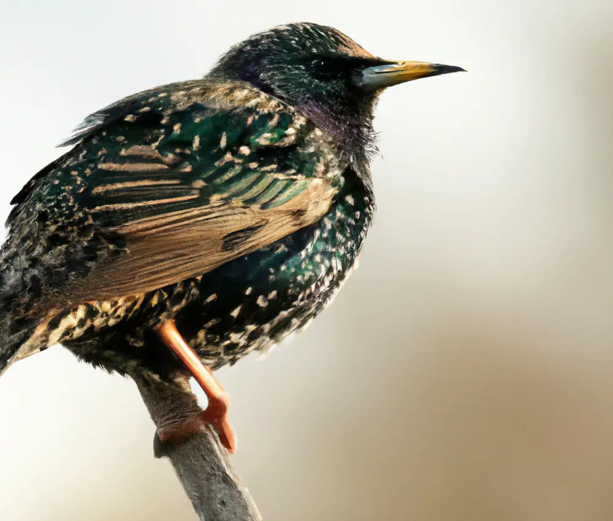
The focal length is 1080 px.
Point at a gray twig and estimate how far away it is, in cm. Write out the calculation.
Position in the image: (197, 455)
Endpoints: (149, 377), (236, 520)
Span in pixels = sqrt((236 - 149)^2 + (520 - 377)^2) = 167 px
Physical span: about 3.9 cm
Distance = focal length * physical span / span in pixels = 1080 * 3.9 / 167 = 25.2 cm
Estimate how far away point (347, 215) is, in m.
0.248
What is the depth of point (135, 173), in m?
0.230
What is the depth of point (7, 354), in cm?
21.8
